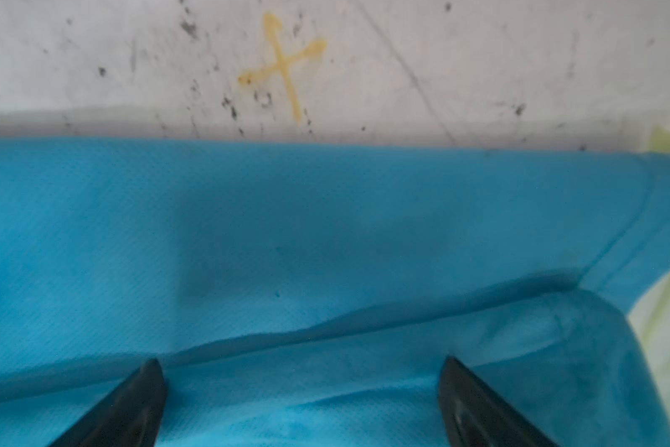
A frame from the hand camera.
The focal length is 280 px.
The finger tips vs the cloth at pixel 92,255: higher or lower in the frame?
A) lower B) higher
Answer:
A
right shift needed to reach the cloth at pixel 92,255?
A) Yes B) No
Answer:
B
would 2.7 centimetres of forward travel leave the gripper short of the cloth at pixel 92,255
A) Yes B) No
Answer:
B
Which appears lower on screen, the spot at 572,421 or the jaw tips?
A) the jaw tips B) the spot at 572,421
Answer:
B
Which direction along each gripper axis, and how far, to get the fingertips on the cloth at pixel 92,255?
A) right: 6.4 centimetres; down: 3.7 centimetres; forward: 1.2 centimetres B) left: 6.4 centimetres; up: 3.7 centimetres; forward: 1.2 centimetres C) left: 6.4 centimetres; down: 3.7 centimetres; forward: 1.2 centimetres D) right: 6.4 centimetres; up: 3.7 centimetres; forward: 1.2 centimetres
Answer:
B
